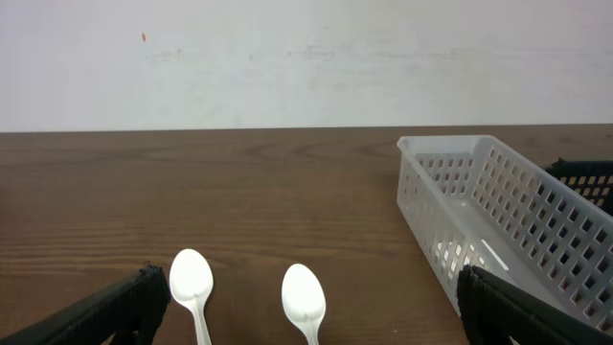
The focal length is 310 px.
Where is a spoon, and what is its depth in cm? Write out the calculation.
Location: (303, 298)
Opposite edges: (283, 304), (325, 304)
Size in the image = 325 - 283 = 42 px
Actual size ≈ 3.7 cm
Distance from the camera = focal length · actual size / size in the image = 310 · 3.7 / 42 = 27.3 cm
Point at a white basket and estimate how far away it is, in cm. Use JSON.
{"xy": [496, 218], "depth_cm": 37.5}
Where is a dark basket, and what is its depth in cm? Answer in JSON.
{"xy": [586, 176], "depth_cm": 35.3}
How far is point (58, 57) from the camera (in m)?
0.518
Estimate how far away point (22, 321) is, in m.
0.260
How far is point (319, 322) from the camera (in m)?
0.262
